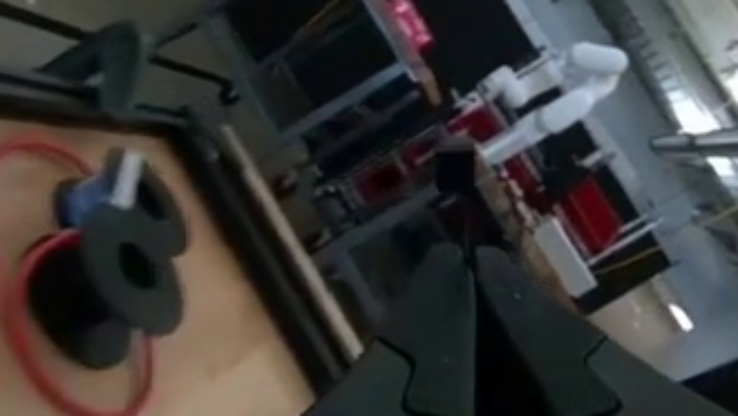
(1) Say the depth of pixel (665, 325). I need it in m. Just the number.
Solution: 4.43
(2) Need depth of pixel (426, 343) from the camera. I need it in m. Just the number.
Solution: 0.07
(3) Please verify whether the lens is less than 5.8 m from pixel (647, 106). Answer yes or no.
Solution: yes
